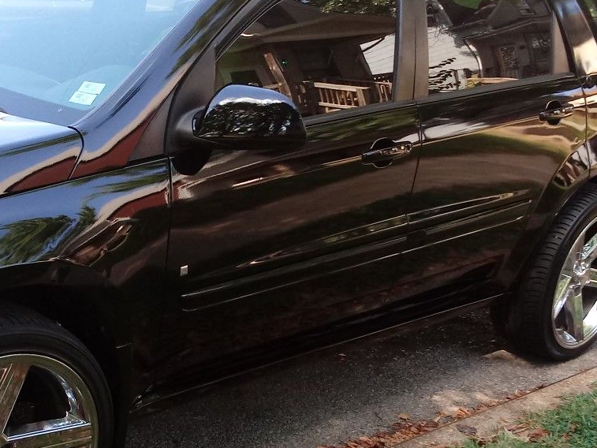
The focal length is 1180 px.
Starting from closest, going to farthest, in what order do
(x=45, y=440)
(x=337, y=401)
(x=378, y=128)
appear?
(x=45, y=440) < (x=378, y=128) < (x=337, y=401)

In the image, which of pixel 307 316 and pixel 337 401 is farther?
pixel 337 401

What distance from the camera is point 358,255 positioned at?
14.2ft

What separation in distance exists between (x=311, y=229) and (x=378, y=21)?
817 millimetres

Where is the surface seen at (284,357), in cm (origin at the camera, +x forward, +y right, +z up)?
(428, -5, -48)

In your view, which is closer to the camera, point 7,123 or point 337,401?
point 7,123

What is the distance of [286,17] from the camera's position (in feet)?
13.1

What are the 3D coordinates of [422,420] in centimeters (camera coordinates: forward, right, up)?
(495, 52, -82)

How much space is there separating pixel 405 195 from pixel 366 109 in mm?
388

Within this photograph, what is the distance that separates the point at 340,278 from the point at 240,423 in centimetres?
81

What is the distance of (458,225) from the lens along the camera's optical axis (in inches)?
187

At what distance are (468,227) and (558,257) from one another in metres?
0.73

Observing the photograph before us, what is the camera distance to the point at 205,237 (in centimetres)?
370

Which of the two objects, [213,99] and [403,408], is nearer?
[213,99]

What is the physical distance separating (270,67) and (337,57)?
1.08 feet

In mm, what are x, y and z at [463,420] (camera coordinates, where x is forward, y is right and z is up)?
(4838, 669, -798)

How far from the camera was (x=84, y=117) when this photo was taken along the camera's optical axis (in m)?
3.48

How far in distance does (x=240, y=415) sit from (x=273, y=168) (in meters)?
1.32

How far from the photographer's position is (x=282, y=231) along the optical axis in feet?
13.0

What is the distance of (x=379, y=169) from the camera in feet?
14.0

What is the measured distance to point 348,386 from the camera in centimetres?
516

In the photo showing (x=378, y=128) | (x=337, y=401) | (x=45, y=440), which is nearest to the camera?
(x=45, y=440)

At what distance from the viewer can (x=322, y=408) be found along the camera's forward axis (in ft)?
16.2
